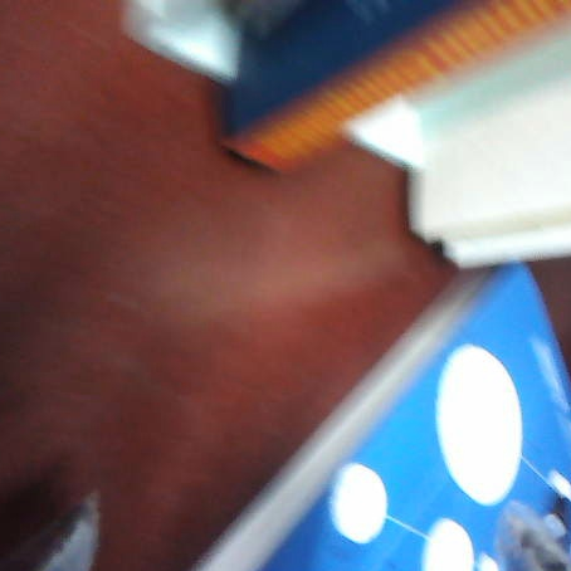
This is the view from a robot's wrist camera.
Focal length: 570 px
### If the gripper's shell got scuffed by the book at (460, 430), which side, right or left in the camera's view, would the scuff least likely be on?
Left.

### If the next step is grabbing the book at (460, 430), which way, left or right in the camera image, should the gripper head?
Right.

